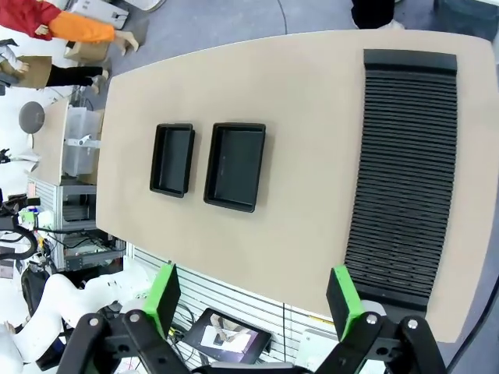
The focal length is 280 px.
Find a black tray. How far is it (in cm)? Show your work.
Pixel: (236, 151)
Endpoints: (228, 208), (240, 123)
Apparent size = √((240 - 228)² + (208 - 123)²) = 86 px
Actual size ≈ 19.0 cm
Distance from the camera = focal length × actual size / apparent size = 280 × 19.0 / 86 = 61.9 cm
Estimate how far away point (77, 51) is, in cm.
236.4
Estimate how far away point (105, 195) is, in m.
0.95
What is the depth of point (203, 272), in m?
0.70
